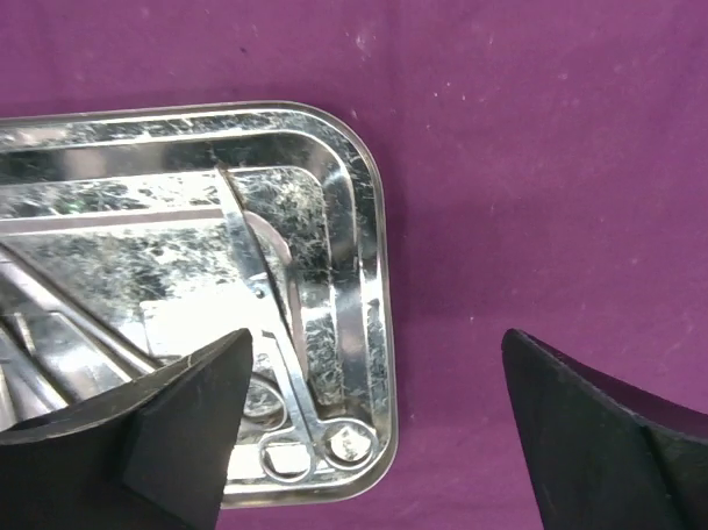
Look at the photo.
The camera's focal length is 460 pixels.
Question: Measured only along the gripper's pointing direction, how far away from the fingertips is the maroon cloth at pixel (553, 140)? Tell me briefly.
Answer: That'd be 63 millimetres.

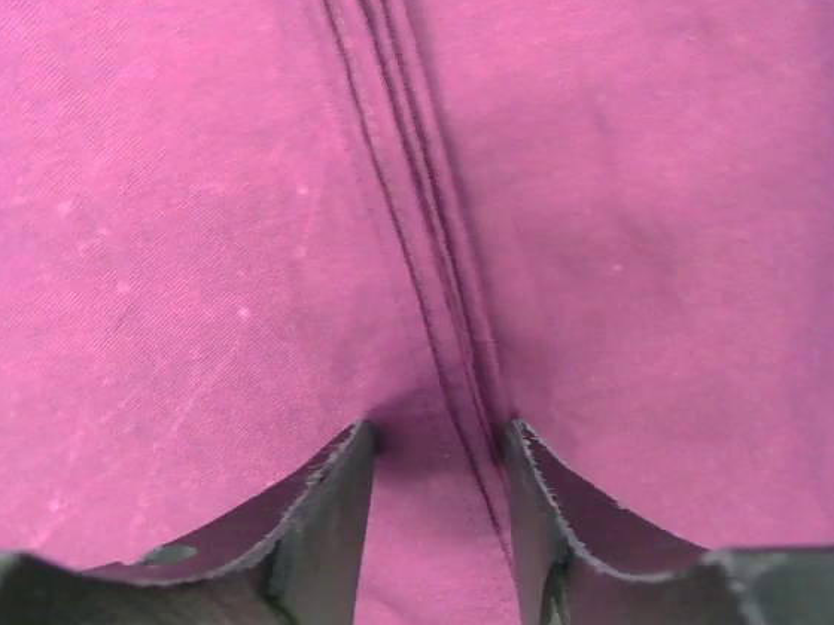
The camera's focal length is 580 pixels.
Question: Measured only along the gripper's pointing direction, how far away from the fingertips is the maroon cloth at pixel (617, 209)? Tell me briefly.
Answer: That'd be 37 millimetres.

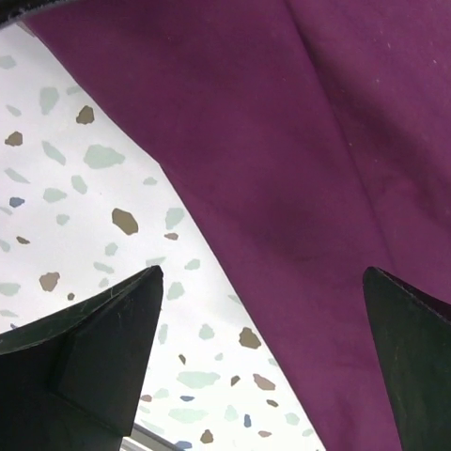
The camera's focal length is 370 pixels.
Question: Measured only along the gripper's pointing direction, how far away from the fingertips is the maroon cloth at pixel (332, 136)? Tell me briefly.
Answer: That'd be 78 millimetres.

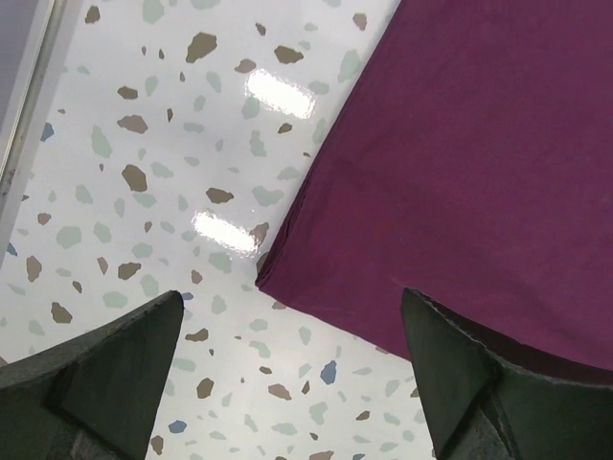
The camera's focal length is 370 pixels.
Question: Measured only along the gripper's pointing direction, how far away from the fingertips is the maroon cloth at pixel (458, 184)? Tell me briefly.
Answer: That'd be 119 millimetres.

